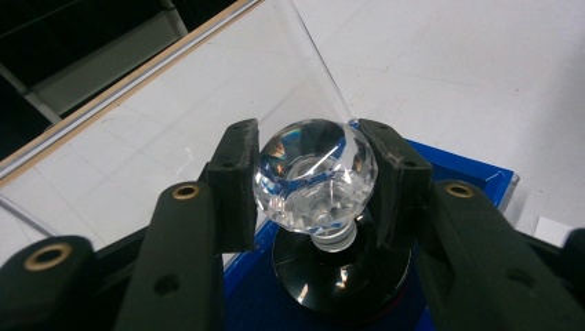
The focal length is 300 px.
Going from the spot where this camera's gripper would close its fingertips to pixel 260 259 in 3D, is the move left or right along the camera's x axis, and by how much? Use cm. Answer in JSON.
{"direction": "left", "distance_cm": 1.9}

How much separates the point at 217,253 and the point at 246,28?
1.111 feet

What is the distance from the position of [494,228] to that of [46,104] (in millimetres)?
1694

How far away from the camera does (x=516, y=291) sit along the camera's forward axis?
0.154 ft

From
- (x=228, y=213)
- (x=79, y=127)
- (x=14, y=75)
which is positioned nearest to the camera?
(x=228, y=213)

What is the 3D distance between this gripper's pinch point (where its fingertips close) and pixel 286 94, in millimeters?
144

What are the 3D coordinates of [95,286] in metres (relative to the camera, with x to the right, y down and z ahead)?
(-0.040, 0.024, 0.061)

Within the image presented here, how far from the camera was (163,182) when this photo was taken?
0.680ft

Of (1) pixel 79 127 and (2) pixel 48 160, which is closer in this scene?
(2) pixel 48 160

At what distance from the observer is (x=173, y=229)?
0.062 meters

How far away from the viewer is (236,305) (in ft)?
0.405

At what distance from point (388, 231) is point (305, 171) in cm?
2.9

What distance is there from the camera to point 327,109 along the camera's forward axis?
0.216 meters

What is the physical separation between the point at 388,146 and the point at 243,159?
0.132 feet

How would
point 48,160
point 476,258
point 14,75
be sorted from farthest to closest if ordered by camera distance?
point 14,75, point 48,160, point 476,258

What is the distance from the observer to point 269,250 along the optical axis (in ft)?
0.446

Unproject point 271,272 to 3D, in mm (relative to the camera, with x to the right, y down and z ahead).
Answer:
(-9, 46, 129)

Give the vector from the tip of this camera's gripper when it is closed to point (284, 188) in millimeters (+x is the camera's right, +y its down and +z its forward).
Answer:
(-7, 10, -31)

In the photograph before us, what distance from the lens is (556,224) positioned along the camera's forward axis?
0.421ft

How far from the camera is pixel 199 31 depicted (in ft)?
1.356

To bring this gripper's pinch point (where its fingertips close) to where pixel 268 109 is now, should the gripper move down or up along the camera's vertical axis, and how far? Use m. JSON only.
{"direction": "up", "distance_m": 0.039}

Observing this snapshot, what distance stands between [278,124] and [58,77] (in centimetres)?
152.9

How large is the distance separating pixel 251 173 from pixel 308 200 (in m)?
0.018

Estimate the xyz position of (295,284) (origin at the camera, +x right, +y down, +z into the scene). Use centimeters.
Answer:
(0.1, 4.0, 10.1)

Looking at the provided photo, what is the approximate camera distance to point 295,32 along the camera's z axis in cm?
31.0

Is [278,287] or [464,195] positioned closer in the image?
[464,195]

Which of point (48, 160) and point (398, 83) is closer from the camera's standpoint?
point (398, 83)
